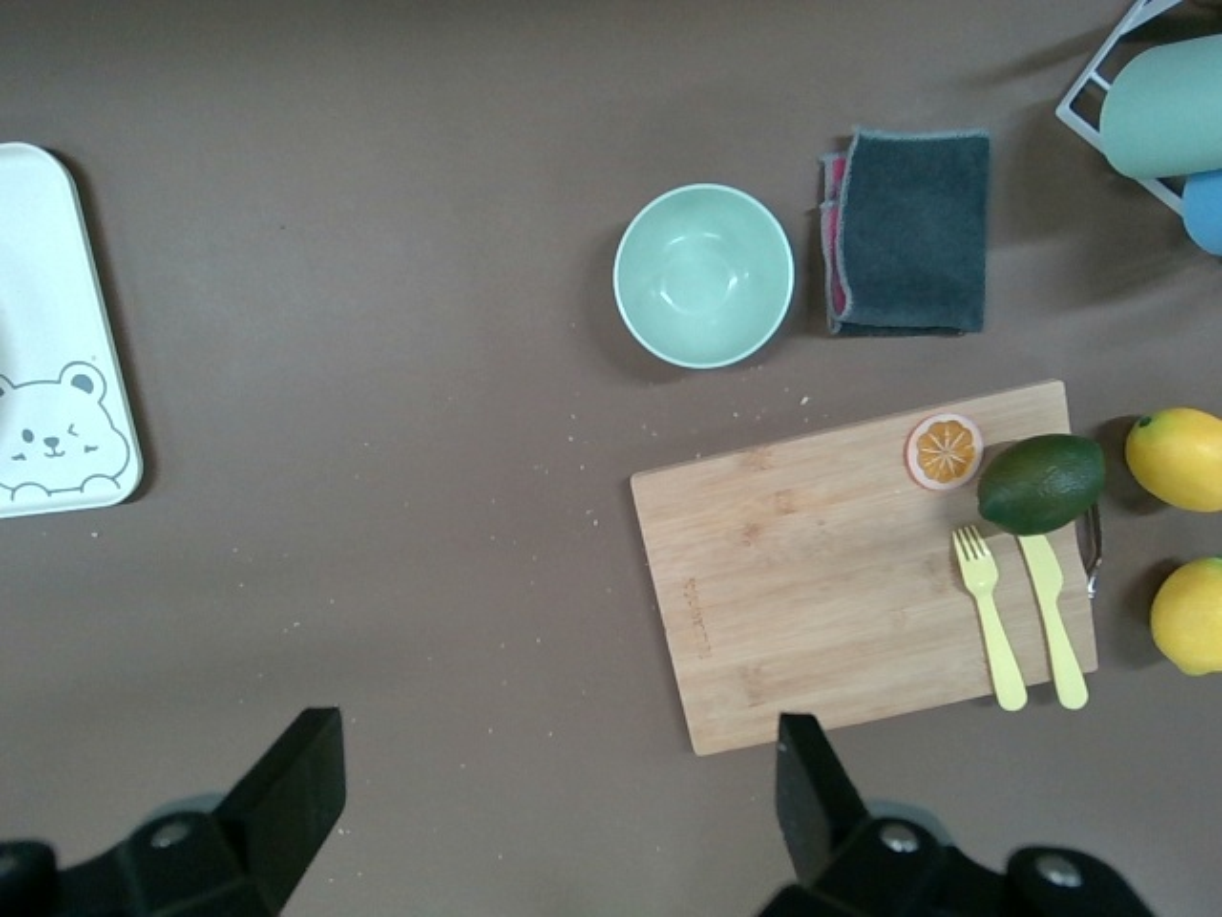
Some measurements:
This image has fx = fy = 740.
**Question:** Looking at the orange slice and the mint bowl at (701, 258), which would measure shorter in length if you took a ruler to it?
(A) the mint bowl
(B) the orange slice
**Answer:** (B)

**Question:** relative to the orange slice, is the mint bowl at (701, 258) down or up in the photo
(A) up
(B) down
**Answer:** (A)

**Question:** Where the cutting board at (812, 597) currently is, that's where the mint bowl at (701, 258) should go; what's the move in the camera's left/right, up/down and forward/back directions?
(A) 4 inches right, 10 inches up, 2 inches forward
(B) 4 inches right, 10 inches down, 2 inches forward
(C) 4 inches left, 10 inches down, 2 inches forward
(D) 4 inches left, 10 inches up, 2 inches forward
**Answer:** (B)

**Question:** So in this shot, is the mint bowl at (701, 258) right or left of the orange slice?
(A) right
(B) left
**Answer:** (B)

